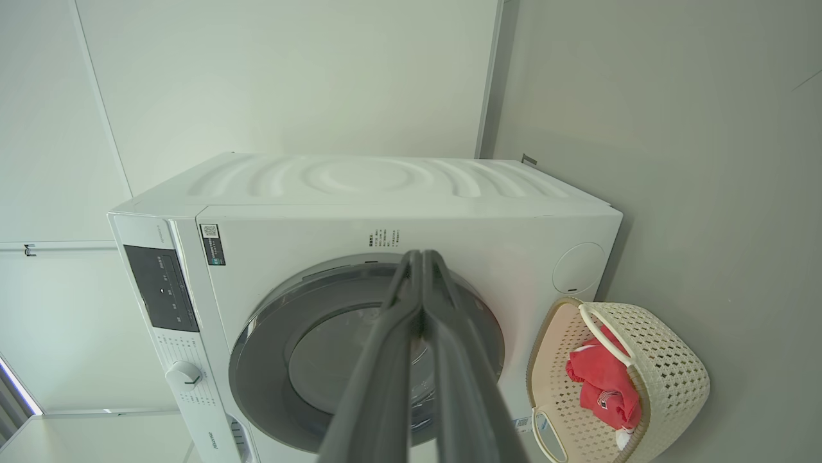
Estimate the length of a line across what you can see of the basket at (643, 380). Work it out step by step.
Actual size ≈ 29.2 cm
Edges: (526, 380), (709, 380)
Size in pixels = 709 - 526 = 183 px
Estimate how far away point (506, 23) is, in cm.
85.3
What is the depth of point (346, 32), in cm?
80.6
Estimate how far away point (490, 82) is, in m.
0.931
